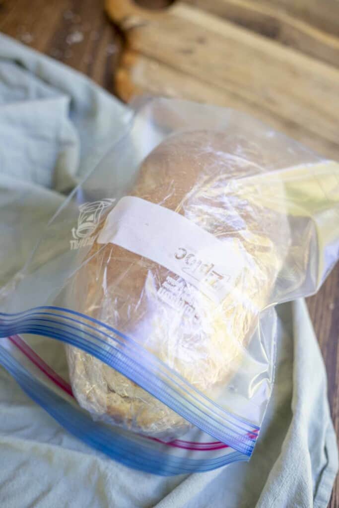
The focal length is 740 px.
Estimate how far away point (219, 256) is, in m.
0.476
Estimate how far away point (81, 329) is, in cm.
44.7
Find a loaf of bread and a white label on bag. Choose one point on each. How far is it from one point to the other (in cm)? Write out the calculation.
Loaf of bread: pixel (141, 281), depth ≈ 46.1 cm
White label on bag: pixel (174, 245), depth ≈ 47.1 cm
Gap across the image ≈ 3.1 cm
Depth gap = 47.1 - 46.1 = 1.0 cm
Distance = √(gap across the image² + depth gap²) = √(3.1² + 1.0²) = 3.3 cm
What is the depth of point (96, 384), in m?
0.474
